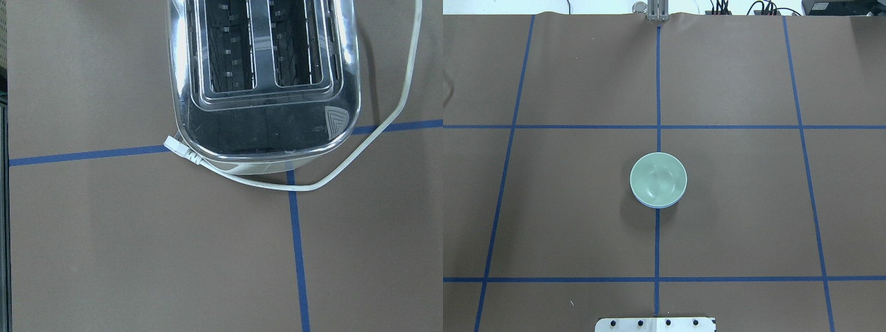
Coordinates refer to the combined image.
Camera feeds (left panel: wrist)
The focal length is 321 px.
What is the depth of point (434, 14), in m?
0.434
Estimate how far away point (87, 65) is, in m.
0.462
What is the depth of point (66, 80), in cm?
46.2
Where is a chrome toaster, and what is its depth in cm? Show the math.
Position in the image: (263, 77)
Endpoints: (171, 88), (360, 88)
Size in pixels = 360 − 171 = 189 px
True size ≈ 14.9 cm
Distance from the camera = focal length × true size ÷ size in pixels = 321 × 14.9 ÷ 189 = 25.3 cm
